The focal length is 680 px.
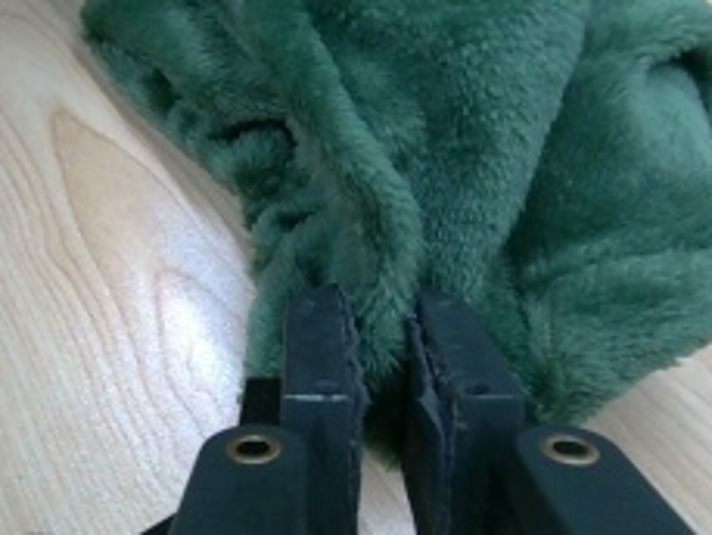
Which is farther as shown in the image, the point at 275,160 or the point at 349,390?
the point at 275,160

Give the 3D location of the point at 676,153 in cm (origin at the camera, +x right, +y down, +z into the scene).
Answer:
(5.0, -1.8, 11.1)

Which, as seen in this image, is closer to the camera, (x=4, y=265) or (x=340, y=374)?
(x=340, y=374)

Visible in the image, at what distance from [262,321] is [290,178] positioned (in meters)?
0.03

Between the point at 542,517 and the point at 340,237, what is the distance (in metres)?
0.06

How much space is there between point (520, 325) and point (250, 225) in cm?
6.9

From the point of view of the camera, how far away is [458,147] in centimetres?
11.2

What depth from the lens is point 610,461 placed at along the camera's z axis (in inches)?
2.67

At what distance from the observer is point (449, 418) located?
7.6 cm

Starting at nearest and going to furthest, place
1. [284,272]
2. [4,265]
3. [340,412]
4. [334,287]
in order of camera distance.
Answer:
[340,412] < [334,287] < [284,272] < [4,265]

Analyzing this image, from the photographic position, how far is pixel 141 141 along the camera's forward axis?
0.571ft

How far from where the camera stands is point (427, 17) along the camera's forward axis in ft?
0.37

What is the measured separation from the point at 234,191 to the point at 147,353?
0.04 metres

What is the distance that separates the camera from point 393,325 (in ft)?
0.32

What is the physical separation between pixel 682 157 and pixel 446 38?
0.04 m

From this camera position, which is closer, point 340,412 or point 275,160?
point 340,412

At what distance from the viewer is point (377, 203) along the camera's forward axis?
0.10m

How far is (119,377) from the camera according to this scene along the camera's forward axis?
0.460ft

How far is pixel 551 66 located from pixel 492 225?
27 millimetres

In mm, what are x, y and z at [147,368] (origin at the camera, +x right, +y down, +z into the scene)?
(-45, 22, 142)

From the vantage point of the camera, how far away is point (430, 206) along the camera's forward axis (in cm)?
11.4

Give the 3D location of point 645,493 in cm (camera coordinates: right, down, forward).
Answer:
(2.7, 2.1, 6.3)

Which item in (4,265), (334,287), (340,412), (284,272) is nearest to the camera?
(340,412)
